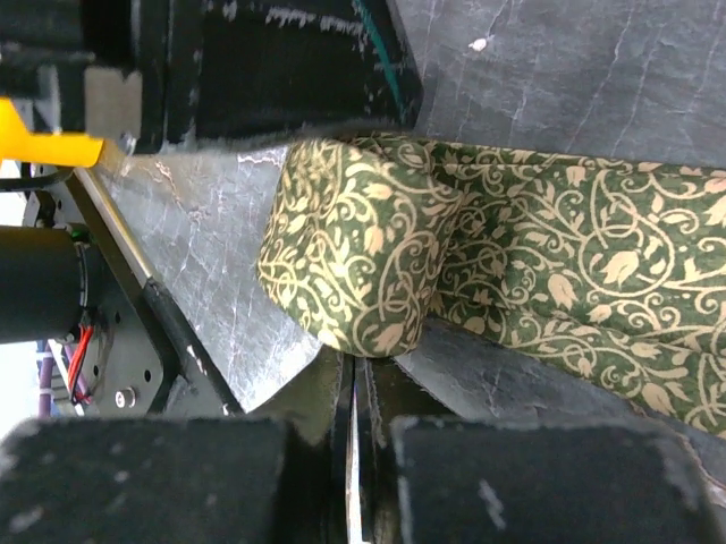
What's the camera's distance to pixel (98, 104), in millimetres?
roughly 65 millimetres
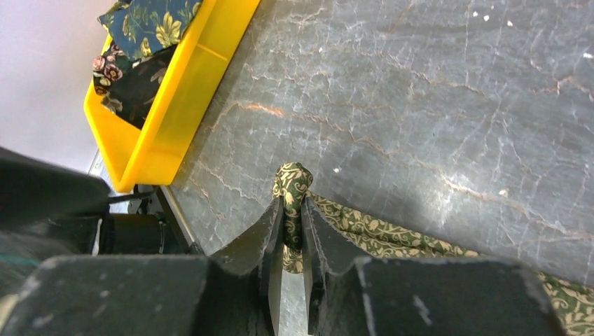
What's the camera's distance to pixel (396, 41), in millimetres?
roughly 213 millimetres
